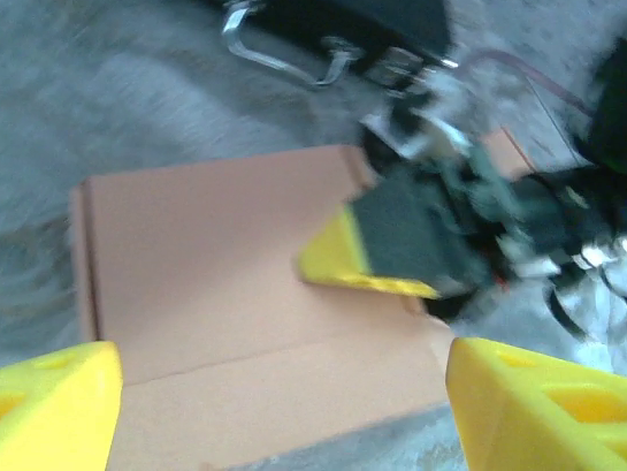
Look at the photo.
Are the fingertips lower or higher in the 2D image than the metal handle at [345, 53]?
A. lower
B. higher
A. lower

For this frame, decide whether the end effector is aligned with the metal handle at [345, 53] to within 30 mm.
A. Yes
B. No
B. No

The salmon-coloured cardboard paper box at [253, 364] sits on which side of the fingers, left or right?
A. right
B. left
B. left

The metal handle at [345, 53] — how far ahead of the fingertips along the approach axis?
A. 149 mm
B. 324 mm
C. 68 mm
B. 324 mm

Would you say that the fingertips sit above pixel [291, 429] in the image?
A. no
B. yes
B. yes

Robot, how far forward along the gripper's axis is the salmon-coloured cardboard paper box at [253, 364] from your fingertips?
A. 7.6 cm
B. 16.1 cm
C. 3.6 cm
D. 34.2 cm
A. 7.6 cm

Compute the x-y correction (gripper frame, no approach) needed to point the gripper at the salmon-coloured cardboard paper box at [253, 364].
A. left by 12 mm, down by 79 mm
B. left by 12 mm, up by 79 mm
A. left by 12 mm, down by 79 mm

